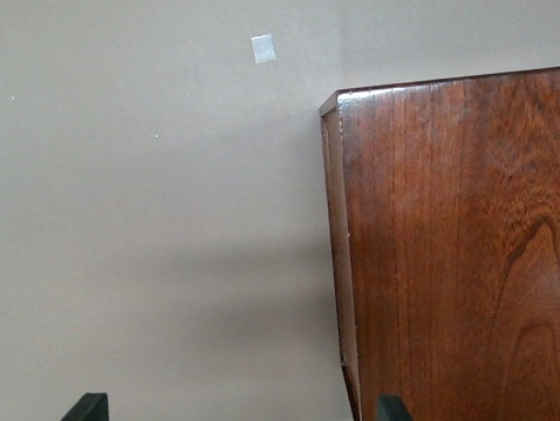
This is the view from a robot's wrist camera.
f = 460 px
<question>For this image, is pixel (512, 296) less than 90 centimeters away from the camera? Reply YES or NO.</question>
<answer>YES.</answer>
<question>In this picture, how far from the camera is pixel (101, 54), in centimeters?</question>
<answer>Around 55.0 centimeters.</answer>
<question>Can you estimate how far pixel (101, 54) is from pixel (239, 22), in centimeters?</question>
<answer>About 17.1 centimeters apart.</answer>
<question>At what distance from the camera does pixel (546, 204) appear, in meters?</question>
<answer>Estimated at 0.363 meters.</answer>
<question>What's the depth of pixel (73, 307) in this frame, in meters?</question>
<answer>About 0.598 meters.</answer>
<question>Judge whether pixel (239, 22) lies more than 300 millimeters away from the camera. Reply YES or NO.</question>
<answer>YES.</answer>
